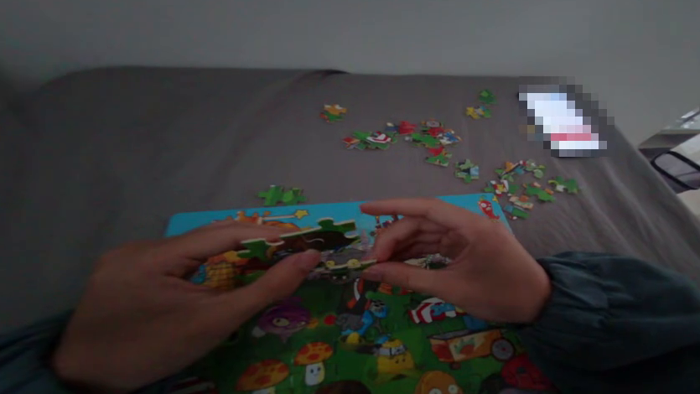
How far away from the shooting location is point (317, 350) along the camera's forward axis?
196 mm

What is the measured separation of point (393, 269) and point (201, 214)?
0.192 metres

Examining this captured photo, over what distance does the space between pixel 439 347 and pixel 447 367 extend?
0.017 metres

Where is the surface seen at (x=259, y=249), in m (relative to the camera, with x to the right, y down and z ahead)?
(-0.045, 0.037, 0.157)

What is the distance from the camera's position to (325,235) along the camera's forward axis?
0.154m

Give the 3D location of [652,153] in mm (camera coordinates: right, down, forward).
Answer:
(1271, -254, 868)

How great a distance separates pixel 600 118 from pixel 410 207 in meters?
0.423

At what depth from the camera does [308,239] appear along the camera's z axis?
15.2 centimetres

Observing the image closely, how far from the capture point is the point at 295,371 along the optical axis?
7.46 inches

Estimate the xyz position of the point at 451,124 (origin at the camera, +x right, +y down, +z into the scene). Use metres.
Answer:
(0.130, -0.126, 0.332)

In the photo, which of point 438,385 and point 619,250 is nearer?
point 438,385

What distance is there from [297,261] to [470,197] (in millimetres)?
198

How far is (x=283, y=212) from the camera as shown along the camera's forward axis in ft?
0.889

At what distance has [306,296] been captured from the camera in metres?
0.218

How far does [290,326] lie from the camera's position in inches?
8.16

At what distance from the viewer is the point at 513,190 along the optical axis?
27.1cm

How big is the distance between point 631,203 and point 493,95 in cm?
27.2

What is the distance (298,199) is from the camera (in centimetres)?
28.2

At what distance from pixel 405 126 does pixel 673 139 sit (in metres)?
1.443
